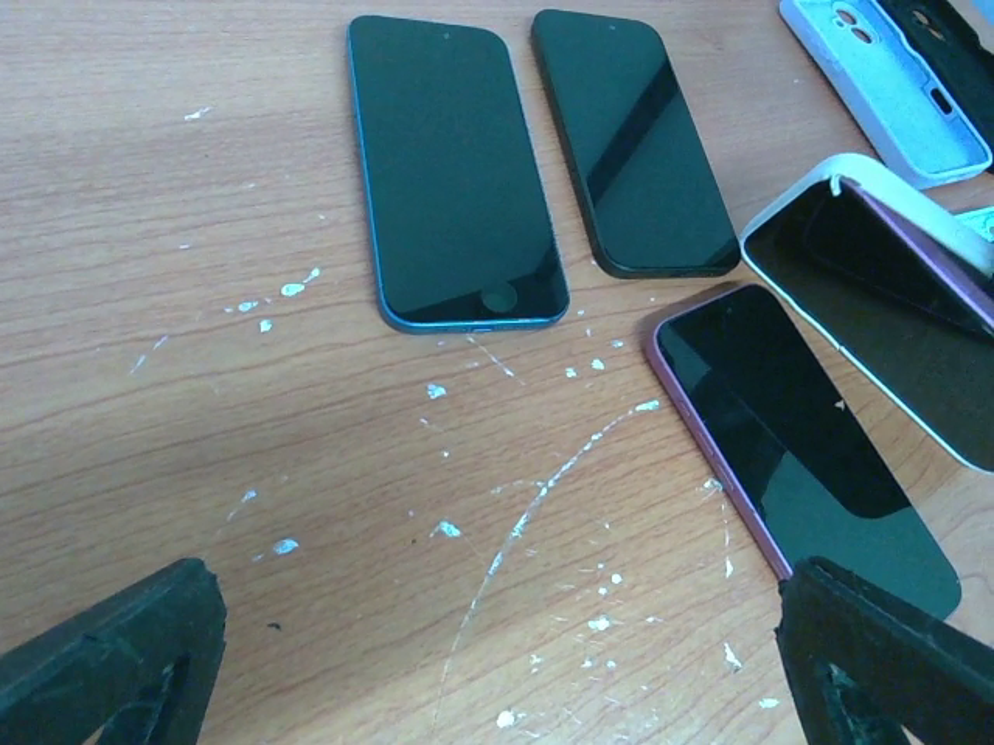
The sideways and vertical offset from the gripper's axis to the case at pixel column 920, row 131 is 25 cm right and 5 cm up.
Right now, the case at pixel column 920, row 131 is 41 cm from the gripper tips.
